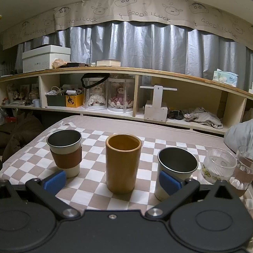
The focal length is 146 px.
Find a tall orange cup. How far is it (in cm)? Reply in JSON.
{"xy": [123, 162], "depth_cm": 26.8}
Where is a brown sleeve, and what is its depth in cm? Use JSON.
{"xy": [66, 152], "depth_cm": 30.5}
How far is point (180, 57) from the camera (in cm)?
88.3
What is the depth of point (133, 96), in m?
0.888
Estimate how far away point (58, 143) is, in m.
0.351
